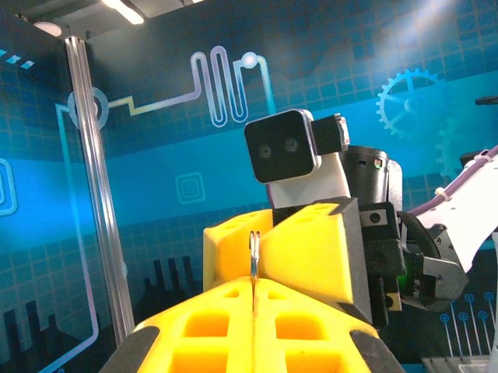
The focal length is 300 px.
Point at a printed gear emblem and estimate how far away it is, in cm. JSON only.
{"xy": [417, 105], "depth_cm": 65.6}
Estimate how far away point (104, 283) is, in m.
0.80
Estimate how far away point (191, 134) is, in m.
0.77
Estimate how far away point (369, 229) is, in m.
0.17
